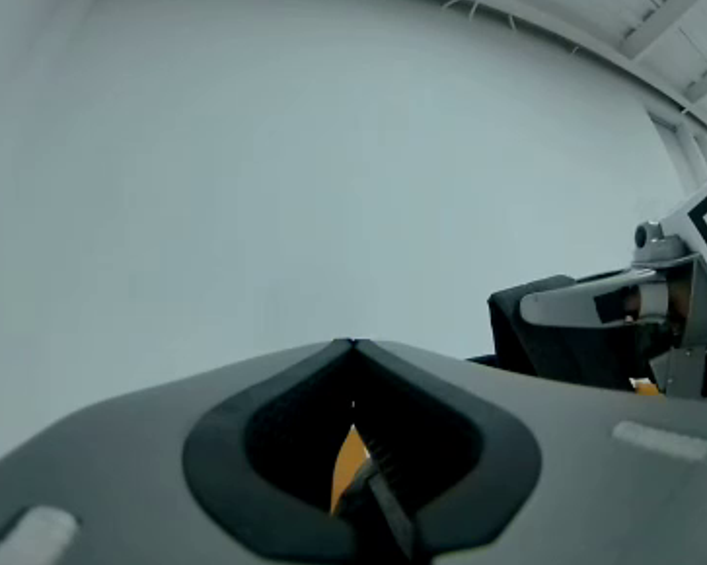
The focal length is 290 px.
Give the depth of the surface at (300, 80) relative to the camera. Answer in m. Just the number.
0.840

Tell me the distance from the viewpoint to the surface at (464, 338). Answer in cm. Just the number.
85.4

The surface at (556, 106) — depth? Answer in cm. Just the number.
120.1

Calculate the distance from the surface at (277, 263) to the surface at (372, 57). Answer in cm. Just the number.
90.0

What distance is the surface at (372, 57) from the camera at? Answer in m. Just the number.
0.936

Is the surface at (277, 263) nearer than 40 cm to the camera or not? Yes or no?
no

